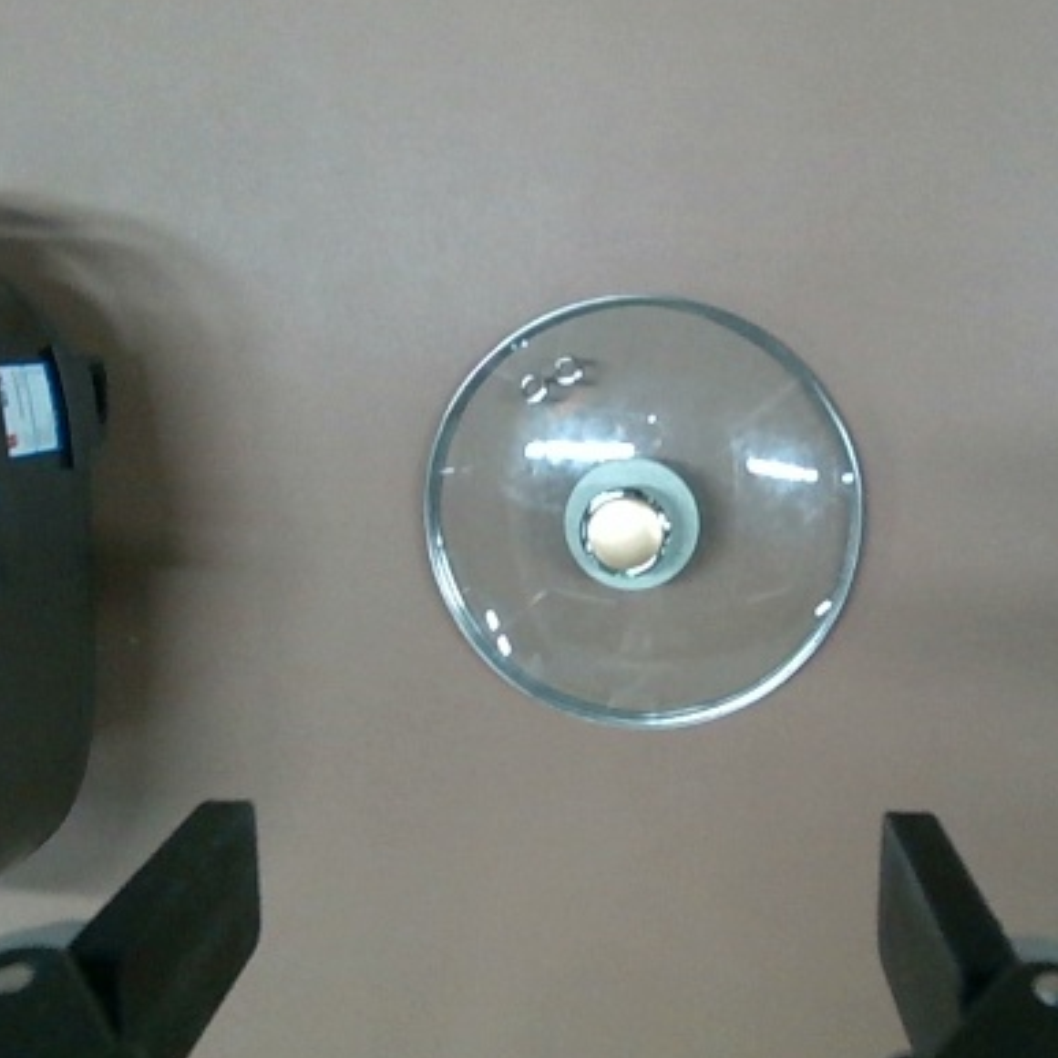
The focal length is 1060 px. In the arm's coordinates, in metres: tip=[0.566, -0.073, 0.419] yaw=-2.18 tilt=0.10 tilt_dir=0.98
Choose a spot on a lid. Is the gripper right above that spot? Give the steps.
Lid: pixel (643, 509)
Going straight down, the gripper lands at: (692, 521)
Error right in the picture ≈ -0.023 m
Error up in the picture ≈ 0.008 m
Picture right, in the arm's axes = (cos(yaw), sin(yaw)) = (cos(-2.18), sin(-2.18)) = (-0.572, -0.820)
Picture up, in the arm's axes = (-sin(yaw), cos(yaw)) = (0.820, -0.572)
Move = error right * picture right + error up * picture up = -0.023 * (-0.572, -0.820) + 0.008 * (0.820, -0.572) = (0.020, 0.014) m
New position = tip + move = (0.566, -0.073) + (0.020, 0.014) = (0.586, -0.059) m
Length of the move = sqrt(0.020^2 + 0.014^2) = 0.024 m
Lined up (within 0.02 m)? 0.024 >= 0.02, so no
